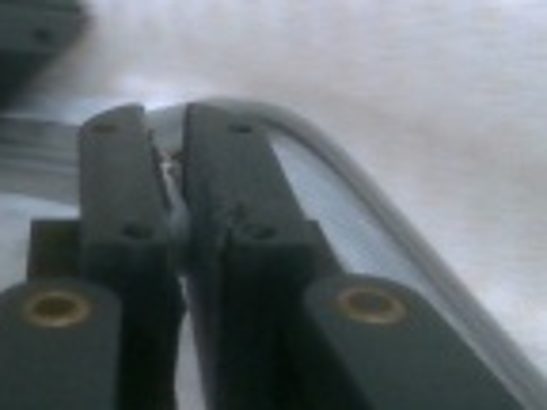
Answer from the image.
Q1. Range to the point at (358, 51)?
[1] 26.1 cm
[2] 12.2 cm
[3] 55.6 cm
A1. [2]

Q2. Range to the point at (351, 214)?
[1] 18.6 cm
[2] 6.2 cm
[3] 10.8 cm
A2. [3]

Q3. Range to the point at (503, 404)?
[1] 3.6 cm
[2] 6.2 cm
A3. [2]

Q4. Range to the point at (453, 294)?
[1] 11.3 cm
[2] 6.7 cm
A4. [1]

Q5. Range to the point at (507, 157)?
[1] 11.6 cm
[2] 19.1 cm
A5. [1]

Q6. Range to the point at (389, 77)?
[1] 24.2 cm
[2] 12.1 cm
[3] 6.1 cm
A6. [2]

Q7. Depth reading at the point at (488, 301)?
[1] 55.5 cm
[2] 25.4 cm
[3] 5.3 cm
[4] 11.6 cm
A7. [4]

